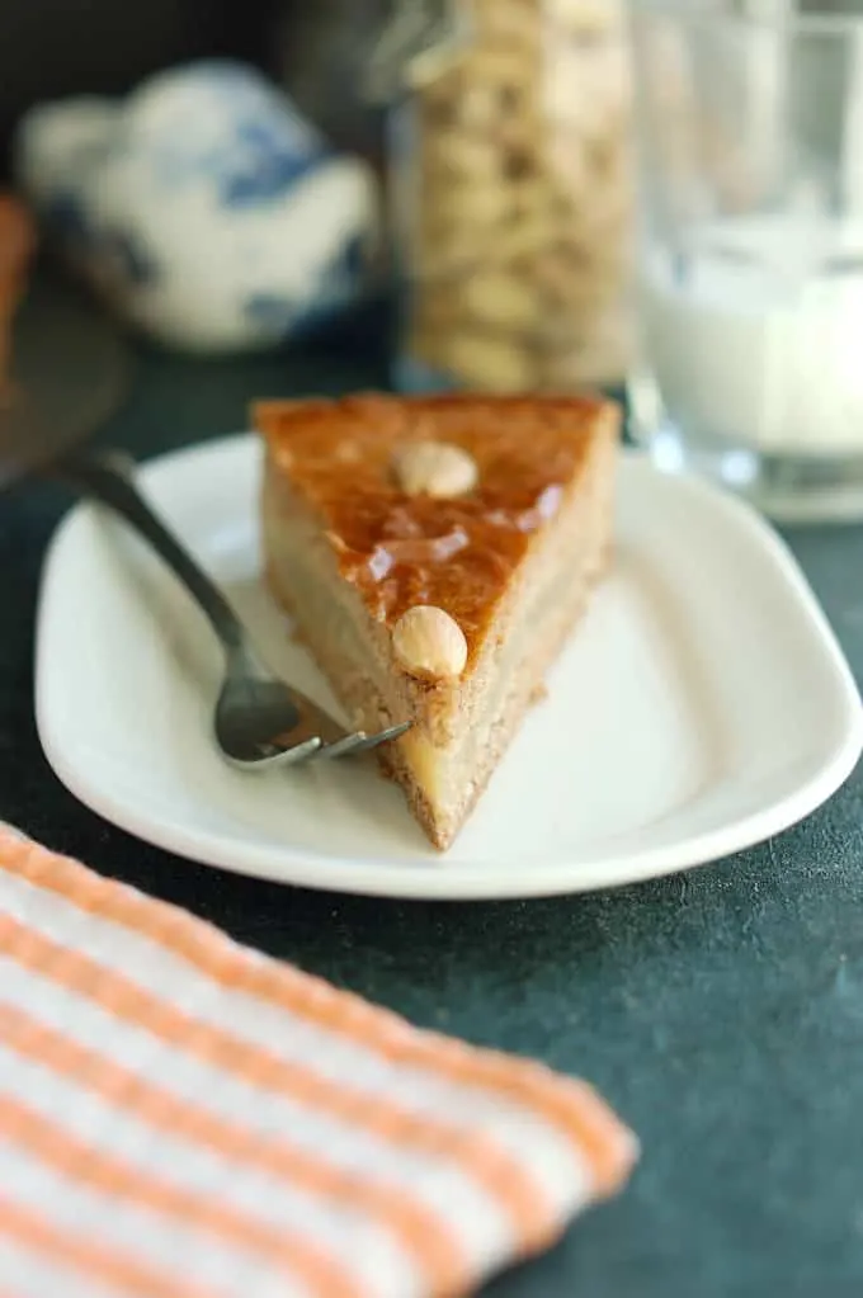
Operator: Would a 15 cm slot accommodate the triangular cake slice at (437,562) widthwise? Format: JSON
Robot: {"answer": true}
Operator: How far should the jaws open to grab the blue and white patterned ceramic, in cm? Format: JSON
Robot: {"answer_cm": 11}
